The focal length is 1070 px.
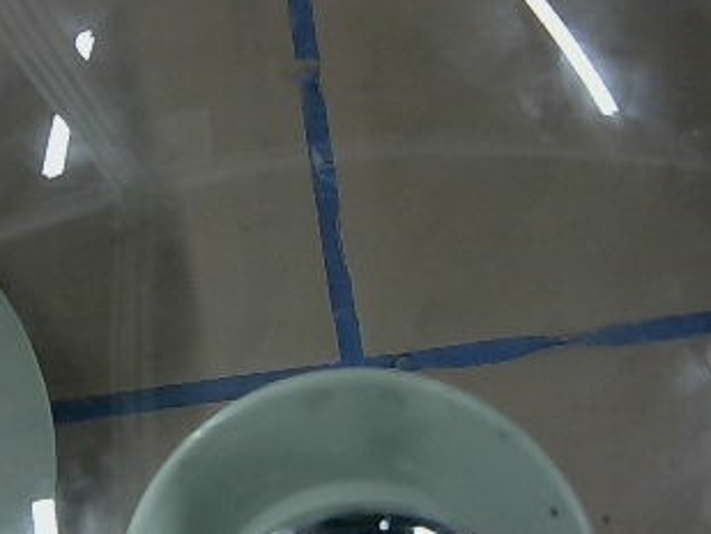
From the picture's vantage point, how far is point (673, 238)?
458mm

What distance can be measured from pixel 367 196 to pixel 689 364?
0.153m

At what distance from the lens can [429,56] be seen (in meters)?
0.447

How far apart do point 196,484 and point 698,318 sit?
35.4 centimetres

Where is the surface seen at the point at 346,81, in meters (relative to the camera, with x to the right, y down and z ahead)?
(-0.004, -0.078, 0.451)

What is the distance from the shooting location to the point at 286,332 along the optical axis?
0.457 metres

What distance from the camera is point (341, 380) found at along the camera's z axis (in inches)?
5.93

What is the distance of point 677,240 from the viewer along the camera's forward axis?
1.502 feet

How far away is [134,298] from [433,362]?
0.429ft

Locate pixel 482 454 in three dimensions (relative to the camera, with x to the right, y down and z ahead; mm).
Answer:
(17, 26, 150)

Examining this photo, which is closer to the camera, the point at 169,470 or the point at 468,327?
the point at 169,470

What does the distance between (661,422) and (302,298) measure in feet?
0.527

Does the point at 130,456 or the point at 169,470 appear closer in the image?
the point at 169,470

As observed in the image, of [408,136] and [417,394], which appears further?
[408,136]

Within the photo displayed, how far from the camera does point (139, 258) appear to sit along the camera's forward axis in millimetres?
453

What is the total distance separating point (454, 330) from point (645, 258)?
85 millimetres

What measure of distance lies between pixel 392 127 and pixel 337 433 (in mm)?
317

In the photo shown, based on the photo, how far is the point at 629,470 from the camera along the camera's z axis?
465 mm

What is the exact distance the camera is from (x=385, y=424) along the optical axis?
0.148m

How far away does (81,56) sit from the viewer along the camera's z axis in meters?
0.404

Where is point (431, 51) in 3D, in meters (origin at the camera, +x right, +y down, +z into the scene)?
(0.031, -0.089, 0.447)
